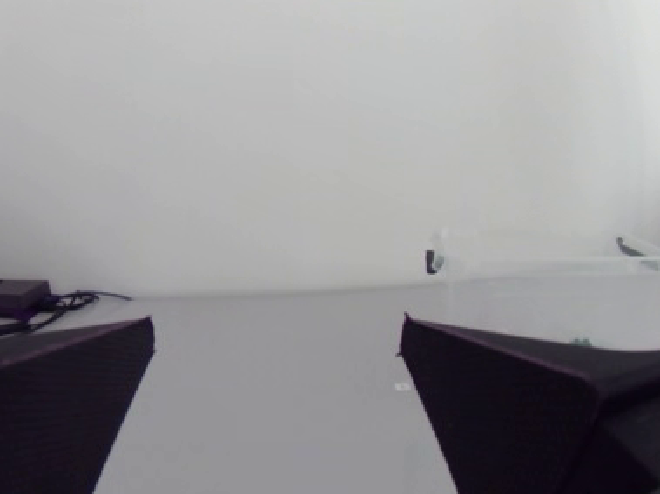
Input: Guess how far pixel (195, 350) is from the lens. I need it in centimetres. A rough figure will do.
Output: 56 centimetres
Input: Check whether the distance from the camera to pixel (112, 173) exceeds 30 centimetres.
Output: yep
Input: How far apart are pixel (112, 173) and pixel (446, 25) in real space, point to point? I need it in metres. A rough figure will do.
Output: 0.78 metres
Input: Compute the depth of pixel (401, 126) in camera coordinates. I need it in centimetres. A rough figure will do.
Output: 77 centimetres
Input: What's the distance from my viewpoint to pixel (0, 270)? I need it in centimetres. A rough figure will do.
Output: 70 centimetres
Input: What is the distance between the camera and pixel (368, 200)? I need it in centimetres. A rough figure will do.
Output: 79 centimetres
